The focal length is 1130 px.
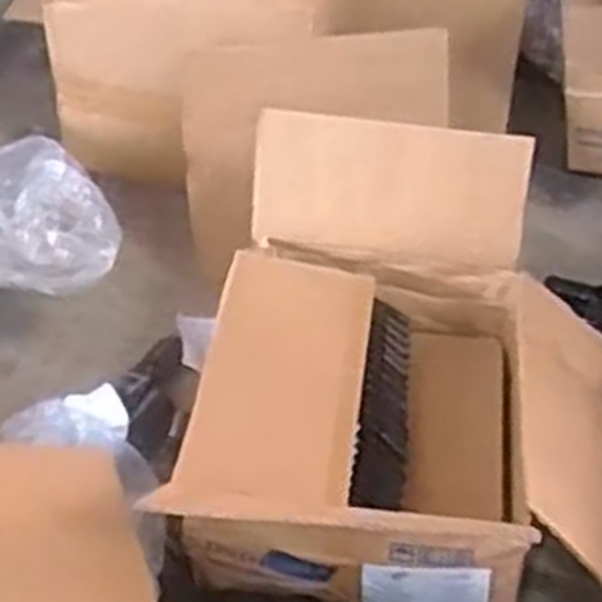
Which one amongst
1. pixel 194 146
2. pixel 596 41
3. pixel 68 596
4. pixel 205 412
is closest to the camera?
pixel 68 596

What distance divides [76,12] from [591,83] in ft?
2.041

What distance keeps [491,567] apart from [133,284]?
55.3 centimetres

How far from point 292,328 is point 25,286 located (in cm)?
34.3

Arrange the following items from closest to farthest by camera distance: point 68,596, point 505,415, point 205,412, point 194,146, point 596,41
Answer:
point 68,596 → point 205,412 → point 505,415 → point 194,146 → point 596,41

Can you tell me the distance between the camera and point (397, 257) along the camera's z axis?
1.104 m

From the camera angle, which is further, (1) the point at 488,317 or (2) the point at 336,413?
(1) the point at 488,317

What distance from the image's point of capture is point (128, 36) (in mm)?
1234

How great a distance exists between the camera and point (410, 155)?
3.424 feet

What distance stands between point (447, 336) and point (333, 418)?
0.220 meters

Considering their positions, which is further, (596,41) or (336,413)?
(596,41)

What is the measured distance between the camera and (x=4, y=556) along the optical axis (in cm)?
82.5

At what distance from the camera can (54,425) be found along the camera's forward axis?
0.993 m

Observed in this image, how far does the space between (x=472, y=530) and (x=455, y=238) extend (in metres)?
0.334

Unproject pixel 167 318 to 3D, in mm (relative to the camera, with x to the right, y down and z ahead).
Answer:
(-145, 19, 1223)

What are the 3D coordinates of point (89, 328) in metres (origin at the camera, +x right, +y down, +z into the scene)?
(-0.224, 0.029, 1.198)

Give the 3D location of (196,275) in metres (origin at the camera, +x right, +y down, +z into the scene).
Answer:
(-0.119, -0.030, 1.279)

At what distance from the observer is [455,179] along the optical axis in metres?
1.063

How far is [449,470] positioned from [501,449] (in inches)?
2.11

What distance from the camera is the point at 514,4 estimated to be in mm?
1382

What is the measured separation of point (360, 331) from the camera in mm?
1049

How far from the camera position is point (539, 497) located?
0.881m

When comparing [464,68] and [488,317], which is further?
[464,68]
